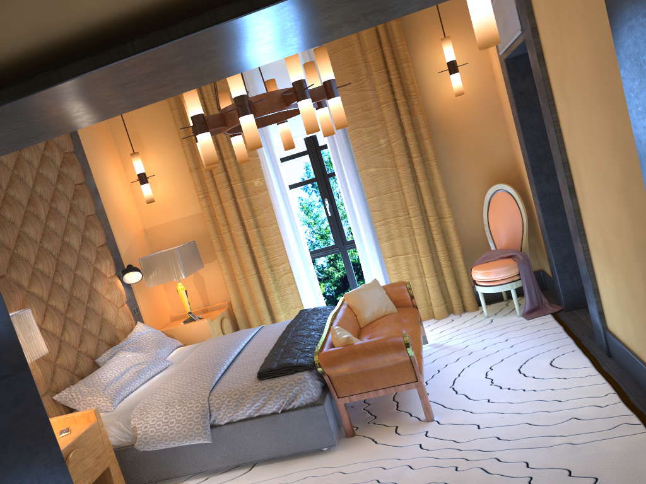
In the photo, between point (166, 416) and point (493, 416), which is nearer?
point (493, 416)

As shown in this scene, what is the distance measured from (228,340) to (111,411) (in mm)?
1078

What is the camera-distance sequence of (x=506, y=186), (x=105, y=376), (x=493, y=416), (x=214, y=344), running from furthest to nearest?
(x=506, y=186)
(x=214, y=344)
(x=105, y=376)
(x=493, y=416)

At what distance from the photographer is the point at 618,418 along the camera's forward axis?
2977mm

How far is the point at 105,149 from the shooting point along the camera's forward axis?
5758 mm

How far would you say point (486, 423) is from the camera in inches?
131

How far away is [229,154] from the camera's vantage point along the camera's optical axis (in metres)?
5.59

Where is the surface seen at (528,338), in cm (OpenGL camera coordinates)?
(162, -67, -441)

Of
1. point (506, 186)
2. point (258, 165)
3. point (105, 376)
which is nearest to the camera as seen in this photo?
point (105, 376)

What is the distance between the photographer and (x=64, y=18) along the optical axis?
4.28 feet

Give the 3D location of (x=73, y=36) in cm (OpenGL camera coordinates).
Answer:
(-64, 56, -143)

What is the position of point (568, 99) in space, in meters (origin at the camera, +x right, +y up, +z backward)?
(1.40, 0.88, -3.20)

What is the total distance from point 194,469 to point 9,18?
3.13 meters

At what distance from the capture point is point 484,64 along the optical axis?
207 inches

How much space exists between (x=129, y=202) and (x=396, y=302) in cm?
306

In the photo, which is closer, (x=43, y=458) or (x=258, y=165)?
(x=43, y=458)

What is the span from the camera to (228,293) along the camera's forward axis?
231 inches

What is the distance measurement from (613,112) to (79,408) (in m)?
3.82

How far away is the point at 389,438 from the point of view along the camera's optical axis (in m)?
3.49

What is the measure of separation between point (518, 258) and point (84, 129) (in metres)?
4.29

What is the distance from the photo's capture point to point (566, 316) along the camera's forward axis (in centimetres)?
467

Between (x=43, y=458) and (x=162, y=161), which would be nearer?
(x=43, y=458)

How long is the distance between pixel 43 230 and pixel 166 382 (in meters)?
1.60
